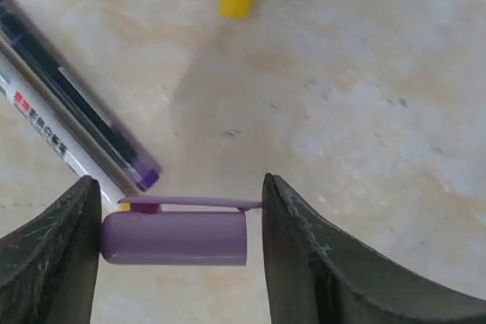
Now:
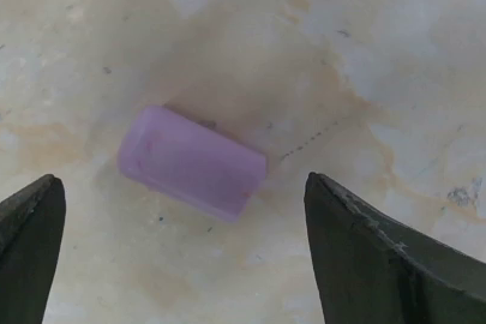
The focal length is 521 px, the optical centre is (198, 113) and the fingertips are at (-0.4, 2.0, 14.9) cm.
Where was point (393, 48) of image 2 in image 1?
[479, 153]
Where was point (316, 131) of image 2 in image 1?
[432, 228]
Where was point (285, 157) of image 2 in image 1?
[411, 252]
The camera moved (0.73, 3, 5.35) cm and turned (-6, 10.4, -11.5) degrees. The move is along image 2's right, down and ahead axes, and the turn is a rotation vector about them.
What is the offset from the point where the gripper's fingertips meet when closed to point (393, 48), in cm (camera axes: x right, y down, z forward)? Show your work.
Same point in image 1: (479, 153)
Lens distortion: small
With the camera's turn undone = (479, 153) rotated by (6, -10.4, 11.5) degrees = (359, 139)
Parallax in y = 139 - 48 = 91 px
Pixels from centre = 139 - 113 = 26 px
Depth = (focal length · move down - pixels from centre · move ahead) / parallax = (521 · 3 - 26 · 5.35) / 91 = (1563 - 139.1) / 91 = 1423.9 / 91 = 15.6 cm
Right of the camera = (x - centre x) · depth / focal length = (393 - 198) · 15.6 / 521 = 5.8 cm
Down from the camera = (y - centre y) · depth / focal length = (48 - 113) · 15.6 / 521 = -1.9 cm
From the fingertips = (right, down, depth) - fingertips = (5.8, -1.9, 15.6) - (-0.4, 2.0, 14.9) = (6.2, -3.9, 0.7) cm
Would the fingertips close on that exact spot? no
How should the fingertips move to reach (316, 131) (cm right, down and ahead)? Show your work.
Same point in image 1: (432, 228)
Lens distortion: small
With the camera's turn undone = (432, 228) rotated by (6, -10.4, 11.5) degrees = (303, 199)
Parallax in y = 199 - 131 = 68 px
Pixels from centre = 199 - 113 = 86 px
Depth = (focal length · move down - pixels from centre · move ahead) / parallax = (521 · 3 - 86 · 5.35) / 68 = (1563 - 460.1) / 68 = 1102.9 / 68 = 16.2 cm
Right of the camera = (x - centre x) · depth / focal length = (316 - 198) · 16.2 / 521 = 3.7 cm
Down from the camera = (y - centre y) · depth / focal length = (131 - 113) · 16.2 / 521 = 0.6 cm
From the fingertips = (right, down, depth) - fingertips = (3.7, 0.6, 16.2) - (-0.4, 2.0, 14.9) = (4.1, -1.4, 1.3) cm
Would the fingertips close on that exact spot? no
